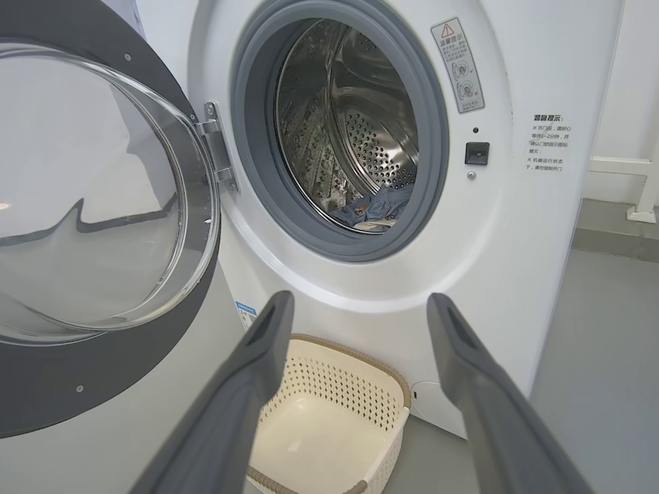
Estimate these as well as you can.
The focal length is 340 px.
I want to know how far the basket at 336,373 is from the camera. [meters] 0.576m
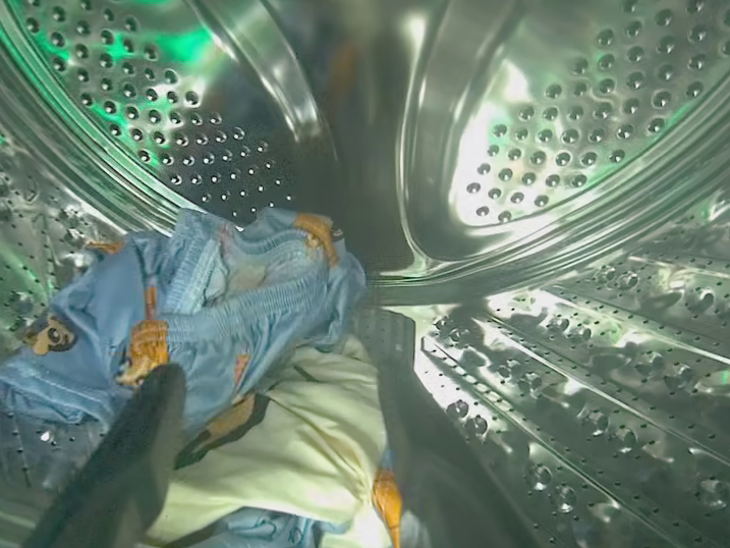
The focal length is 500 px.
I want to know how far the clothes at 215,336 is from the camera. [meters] 0.249m
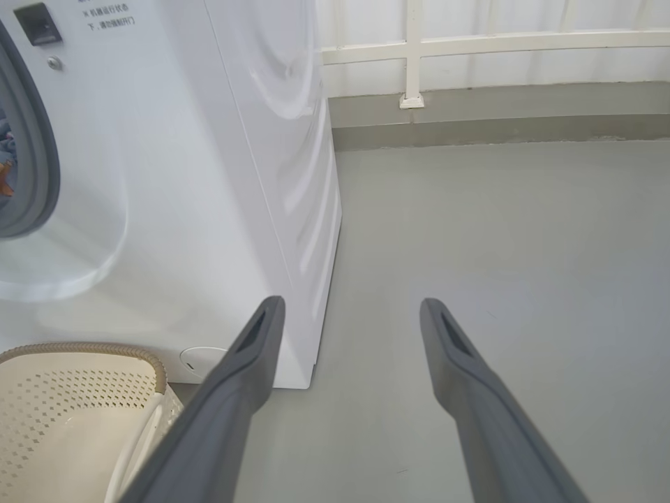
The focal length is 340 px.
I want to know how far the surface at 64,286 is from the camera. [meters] 0.372m
